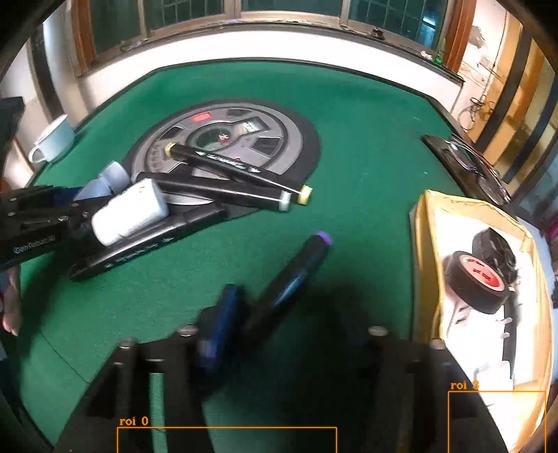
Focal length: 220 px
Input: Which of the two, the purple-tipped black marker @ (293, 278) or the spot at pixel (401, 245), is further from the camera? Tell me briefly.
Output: The spot at pixel (401, 245), I'd say.
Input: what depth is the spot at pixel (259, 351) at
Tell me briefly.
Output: Approximately 0.108 meters.
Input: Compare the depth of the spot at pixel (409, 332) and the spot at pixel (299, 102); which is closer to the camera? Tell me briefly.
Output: The spot at pixel (409, 332) is closer to the camera.
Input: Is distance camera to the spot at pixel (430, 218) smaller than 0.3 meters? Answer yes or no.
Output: Yes.
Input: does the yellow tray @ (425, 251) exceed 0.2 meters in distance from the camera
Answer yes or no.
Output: No.
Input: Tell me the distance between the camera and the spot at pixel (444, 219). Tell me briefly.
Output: The camera is 0.141 meters from the spot at pixel (444, 219).
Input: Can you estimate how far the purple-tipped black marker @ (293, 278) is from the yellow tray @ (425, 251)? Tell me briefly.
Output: Estimated: 0.094 meters.
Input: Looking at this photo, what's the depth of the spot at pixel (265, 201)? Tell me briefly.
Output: Looks like 0.152 meters.
